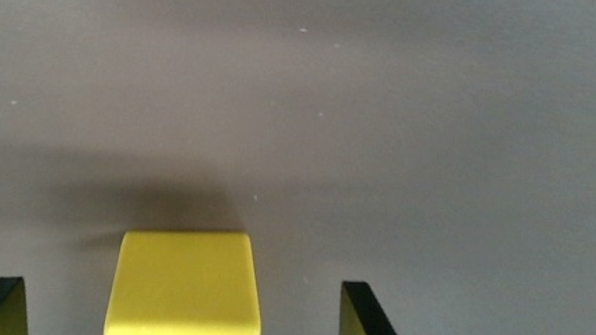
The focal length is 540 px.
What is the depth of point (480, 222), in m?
0.214
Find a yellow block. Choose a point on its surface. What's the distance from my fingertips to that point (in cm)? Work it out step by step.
Where the fingertips would meet: at (188, 294), depth ≈ 16.4 cm
Yellow block: at (183, 331), depth ≈ 16.7 cm
Forward = object depth - fingertip depth = 16.7 - 16.4 = 0.3 cm
Right of the fingertips ≈ -0.2 cm
Down from the fingertips ≈ 1.3 cm
Distance = √(forward² + right² + down²) = √(0.3² + (-0.2)² + 1.3²) = 1.3 cm
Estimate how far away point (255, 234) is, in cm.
21.3
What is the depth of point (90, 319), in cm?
22.8
